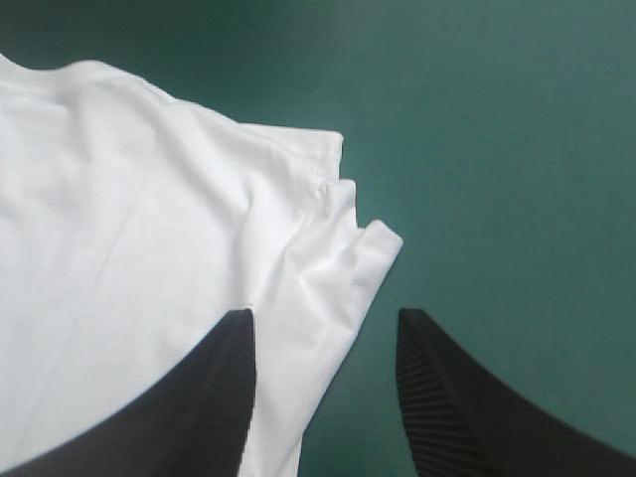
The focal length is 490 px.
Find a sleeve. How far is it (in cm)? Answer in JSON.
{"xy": [373, 248], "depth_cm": 33.2}
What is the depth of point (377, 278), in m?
0.324
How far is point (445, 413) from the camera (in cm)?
8.1
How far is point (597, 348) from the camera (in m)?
0.306
